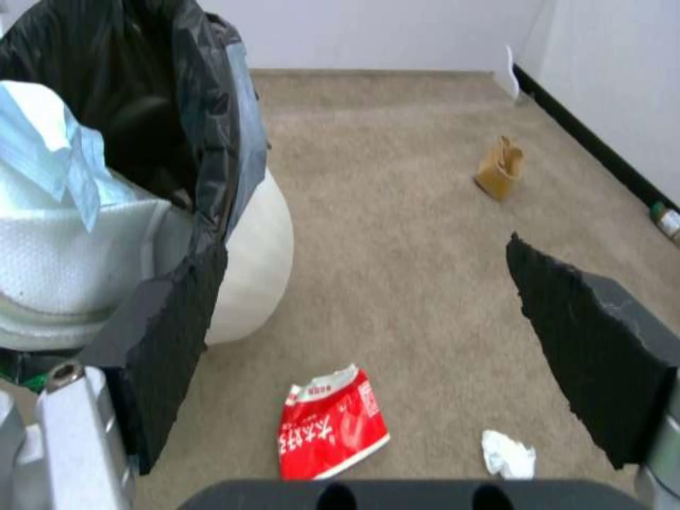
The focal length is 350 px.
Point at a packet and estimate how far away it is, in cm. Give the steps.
Pixel: (330, 424)
Edge pixels: (278, 443), (378, 407)
Span in the image = sqrt((378 - 278)**2 + (443 - 407)**2) = 106 px
Physical span ~ 15.2 cm
Depth = focal length * physical span / span in the image = 350 * 15.2 / 106 = 50.2 cm
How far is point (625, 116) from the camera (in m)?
1.202
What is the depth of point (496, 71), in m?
1.465
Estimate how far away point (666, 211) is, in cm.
109.5
